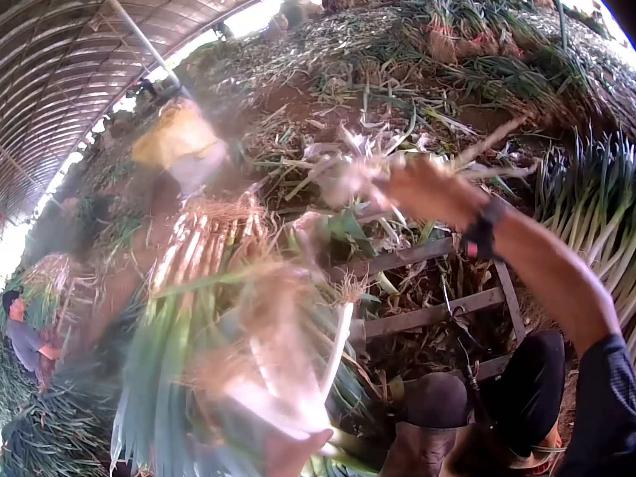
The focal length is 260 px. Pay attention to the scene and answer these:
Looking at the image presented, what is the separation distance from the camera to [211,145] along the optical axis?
1.608 metres

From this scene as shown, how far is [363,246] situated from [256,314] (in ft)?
1.272

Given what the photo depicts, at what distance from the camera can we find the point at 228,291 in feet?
2.004

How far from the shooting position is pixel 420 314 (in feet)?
1.815

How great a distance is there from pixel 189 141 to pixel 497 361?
1789 mm

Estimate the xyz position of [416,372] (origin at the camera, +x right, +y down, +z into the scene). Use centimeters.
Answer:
(30.6, 39.5, 67.5)

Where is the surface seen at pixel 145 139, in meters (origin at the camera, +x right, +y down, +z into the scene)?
(-1.053, -0.642, 1.292)

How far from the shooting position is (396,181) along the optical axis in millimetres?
341

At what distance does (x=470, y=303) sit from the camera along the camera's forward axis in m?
0.530

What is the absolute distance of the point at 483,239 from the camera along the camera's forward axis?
256 mm

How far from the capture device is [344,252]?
3.373ft

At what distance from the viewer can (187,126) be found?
54.05 inches

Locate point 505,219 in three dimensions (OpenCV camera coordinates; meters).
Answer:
(0.205, -0.023, 0.230)

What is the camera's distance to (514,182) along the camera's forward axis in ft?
2.895

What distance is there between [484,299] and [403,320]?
0.215 meters
